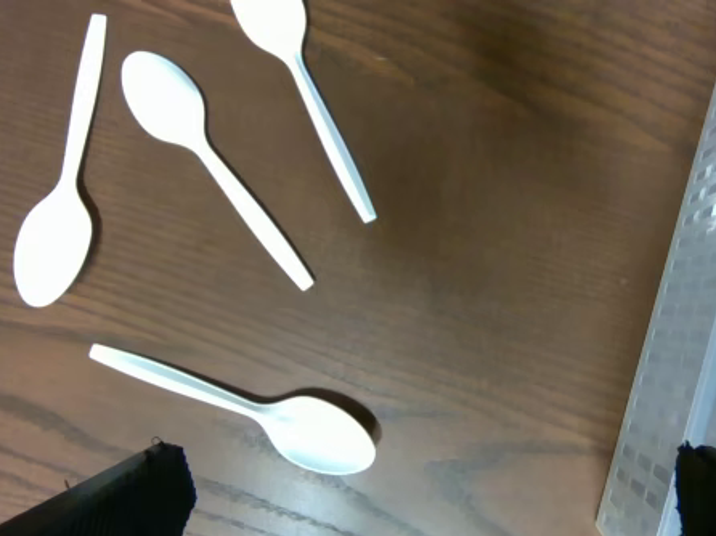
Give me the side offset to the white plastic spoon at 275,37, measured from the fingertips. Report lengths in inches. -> Maybe 3.4 in left.
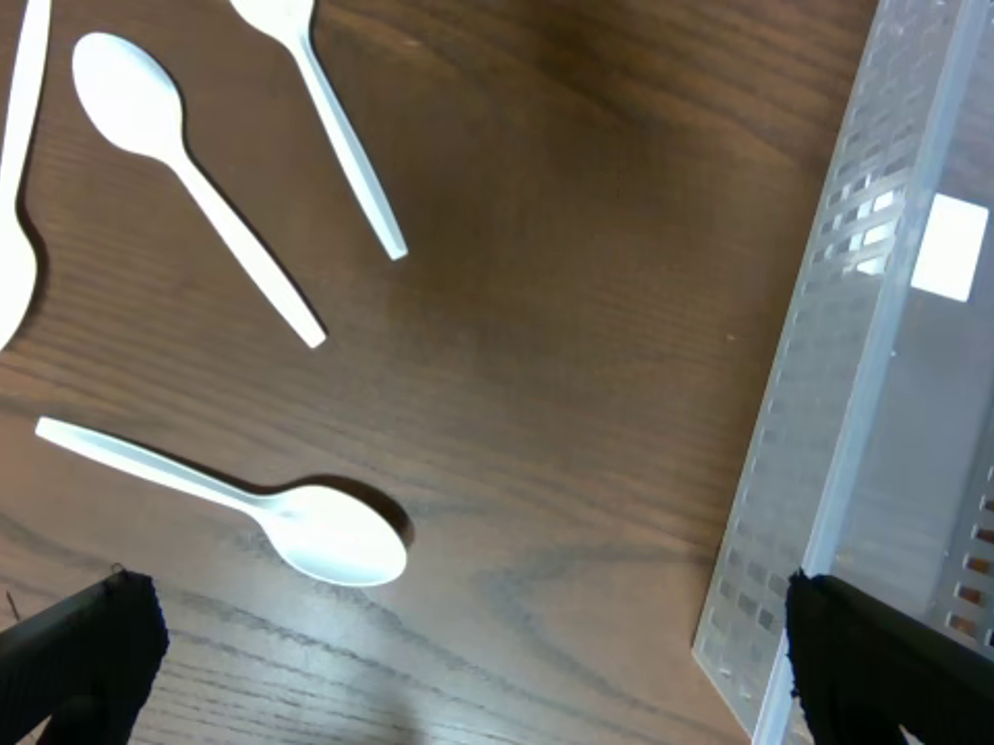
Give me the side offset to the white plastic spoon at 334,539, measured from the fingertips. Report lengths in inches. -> Maybe 2.2 in left.
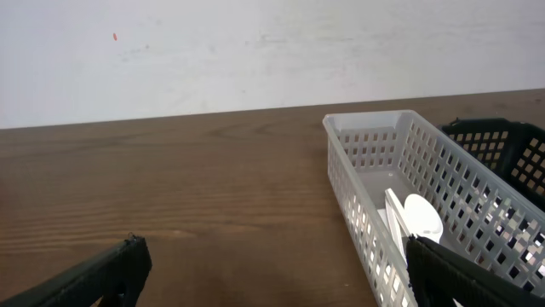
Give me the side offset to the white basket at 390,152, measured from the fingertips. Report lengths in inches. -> Maybe 6.6 in right.
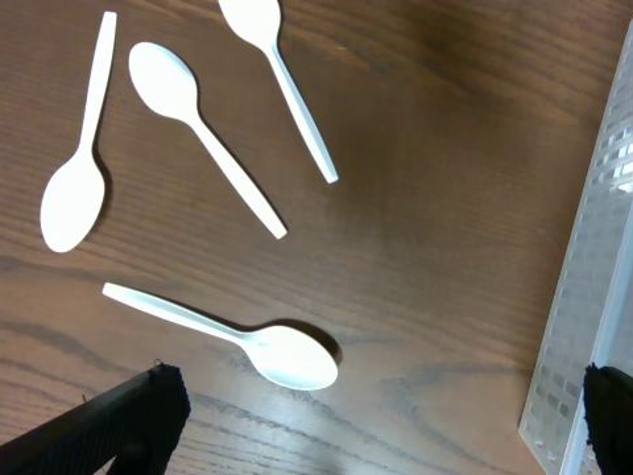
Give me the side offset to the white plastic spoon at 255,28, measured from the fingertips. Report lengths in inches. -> Maybe 3.4 in left.
